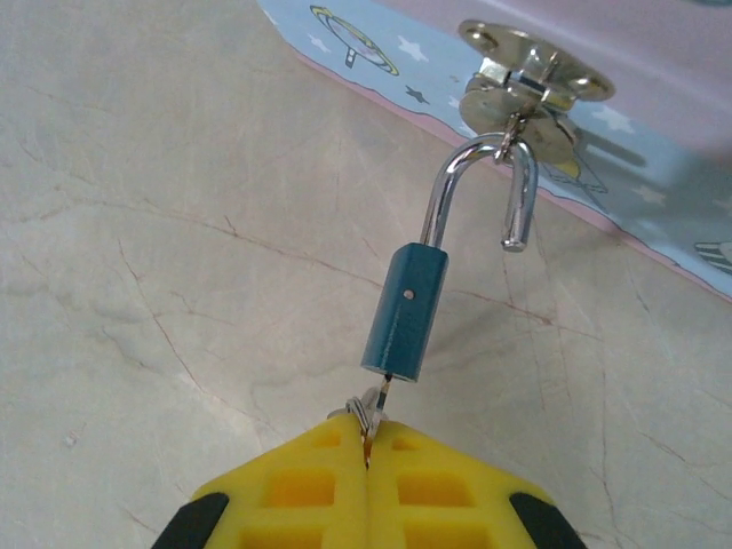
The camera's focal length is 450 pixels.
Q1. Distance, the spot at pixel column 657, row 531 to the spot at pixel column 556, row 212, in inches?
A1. Straight line: 3.3 inches.

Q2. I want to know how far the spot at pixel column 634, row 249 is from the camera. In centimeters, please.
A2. Approximately 11.4 centimeters.

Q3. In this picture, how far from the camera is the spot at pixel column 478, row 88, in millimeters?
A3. Estimated at 68 millimeters.

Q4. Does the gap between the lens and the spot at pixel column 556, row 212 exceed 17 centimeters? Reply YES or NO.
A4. NO

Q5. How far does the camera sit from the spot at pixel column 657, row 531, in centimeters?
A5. About 10.9 centimeters.

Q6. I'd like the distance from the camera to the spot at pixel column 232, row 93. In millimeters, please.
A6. I'd estimate 147 millimeters.

